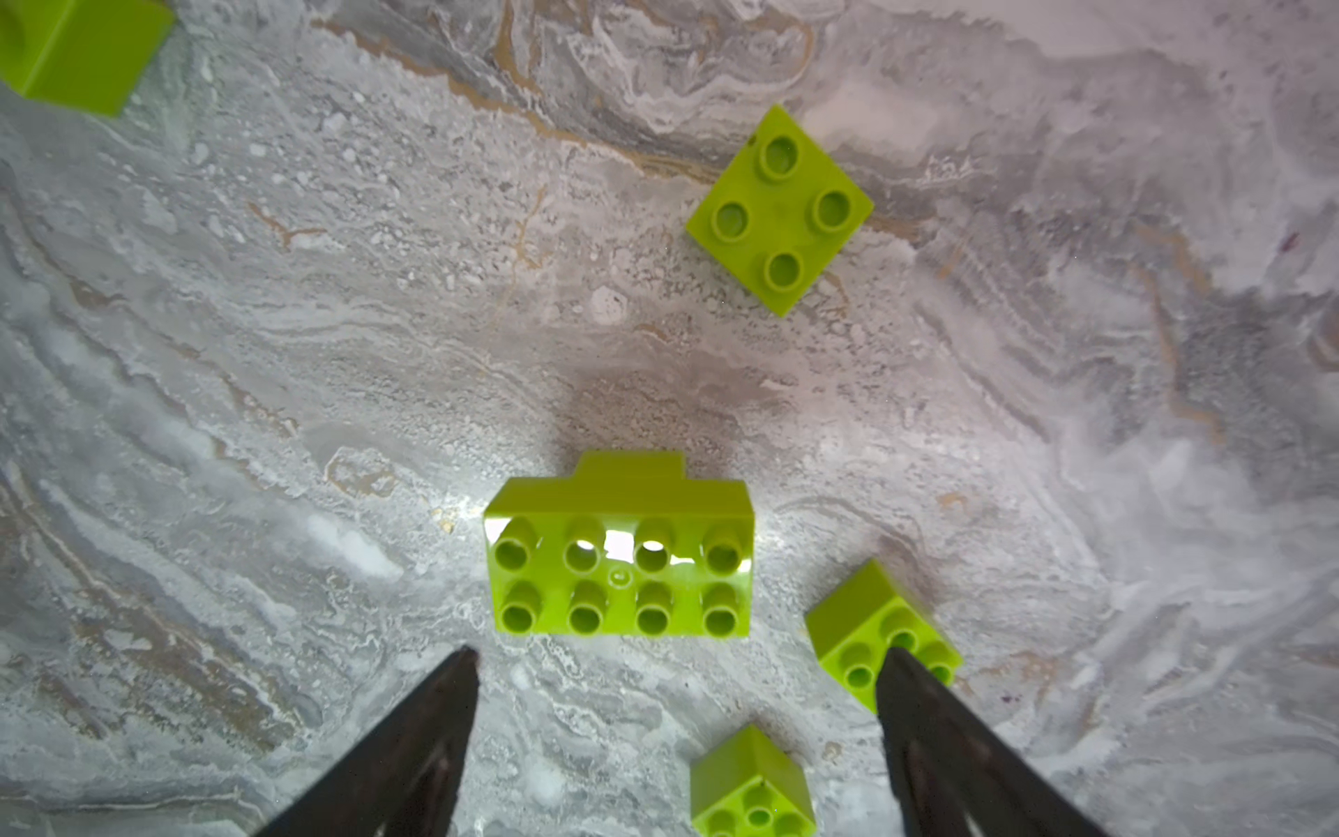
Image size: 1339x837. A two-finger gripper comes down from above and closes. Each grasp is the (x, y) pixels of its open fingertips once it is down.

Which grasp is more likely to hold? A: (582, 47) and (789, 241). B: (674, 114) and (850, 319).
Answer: B

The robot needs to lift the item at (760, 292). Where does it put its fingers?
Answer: [[688, 142], [843, 293]]

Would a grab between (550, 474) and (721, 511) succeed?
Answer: No

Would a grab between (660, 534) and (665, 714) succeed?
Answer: No

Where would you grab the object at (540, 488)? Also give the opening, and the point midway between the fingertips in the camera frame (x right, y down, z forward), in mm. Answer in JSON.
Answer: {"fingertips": [[566, 371], [679, 638]], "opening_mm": 86, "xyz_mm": [-12, 29, 138]}

